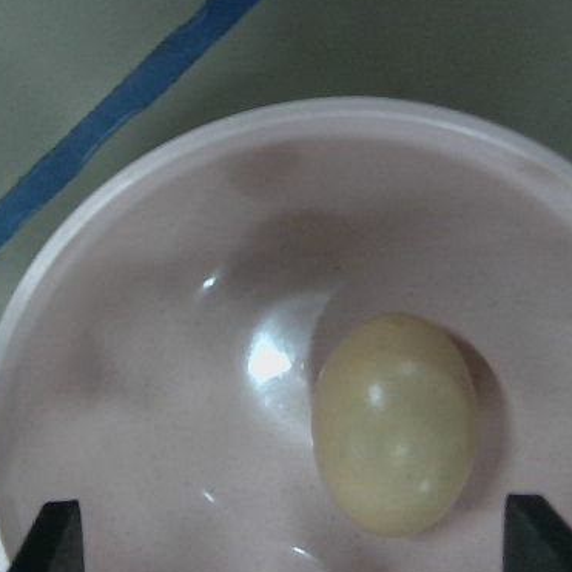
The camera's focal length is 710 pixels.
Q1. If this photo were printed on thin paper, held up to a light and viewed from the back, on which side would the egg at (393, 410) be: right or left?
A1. left

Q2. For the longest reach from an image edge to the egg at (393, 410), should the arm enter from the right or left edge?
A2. left

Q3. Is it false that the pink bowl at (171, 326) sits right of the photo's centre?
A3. yes

